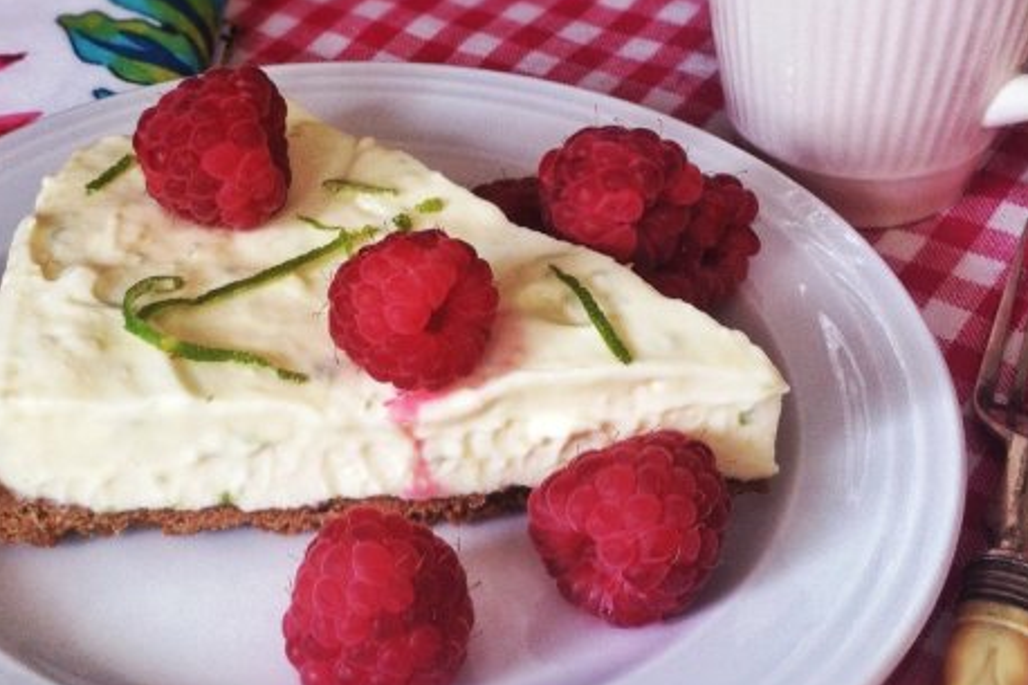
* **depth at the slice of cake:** 0.325 m
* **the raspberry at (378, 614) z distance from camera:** 0.298 m
